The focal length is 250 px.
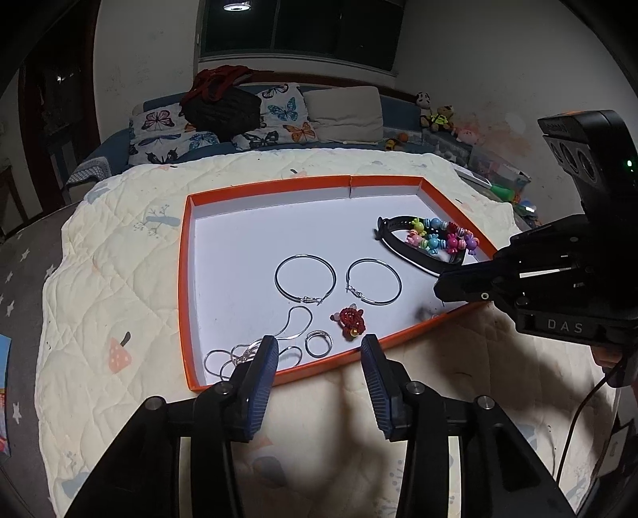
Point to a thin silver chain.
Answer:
[252,350]

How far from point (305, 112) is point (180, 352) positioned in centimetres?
169.1

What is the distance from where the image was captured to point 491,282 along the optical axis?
0.421 feet

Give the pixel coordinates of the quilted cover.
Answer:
[99, 279]

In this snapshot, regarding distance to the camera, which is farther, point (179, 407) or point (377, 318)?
point (377, 318)

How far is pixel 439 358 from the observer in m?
0.168

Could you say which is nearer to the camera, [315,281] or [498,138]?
[315,281]

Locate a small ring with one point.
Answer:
(318,343)

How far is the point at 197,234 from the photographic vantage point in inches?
8.89

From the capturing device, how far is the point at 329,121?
1454 millimetres

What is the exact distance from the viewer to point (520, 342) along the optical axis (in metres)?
0.177

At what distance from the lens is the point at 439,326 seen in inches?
7.31

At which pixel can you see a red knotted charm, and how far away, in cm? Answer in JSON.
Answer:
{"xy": [351, 322], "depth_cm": 17.4}

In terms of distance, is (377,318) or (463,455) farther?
(377,318)

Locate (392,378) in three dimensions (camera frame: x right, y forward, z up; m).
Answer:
(0.027, 0.082, -0.037)

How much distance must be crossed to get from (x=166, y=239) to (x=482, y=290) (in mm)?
281

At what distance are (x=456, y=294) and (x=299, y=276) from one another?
0.124m

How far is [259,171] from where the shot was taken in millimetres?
315

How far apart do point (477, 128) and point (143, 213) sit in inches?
86.75

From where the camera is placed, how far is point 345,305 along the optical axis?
192 millimetres

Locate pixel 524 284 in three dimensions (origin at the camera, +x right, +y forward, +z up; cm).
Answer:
(11.9, 10.5, -0.4)
